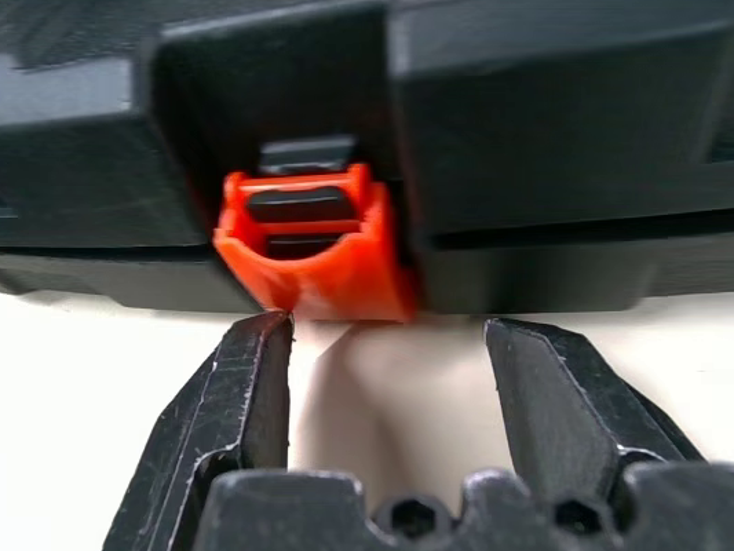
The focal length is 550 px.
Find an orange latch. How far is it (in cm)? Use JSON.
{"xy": [309, 243], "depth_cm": 8.8}
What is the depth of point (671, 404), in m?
0.092
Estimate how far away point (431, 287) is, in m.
0.095
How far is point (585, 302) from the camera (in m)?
0.095
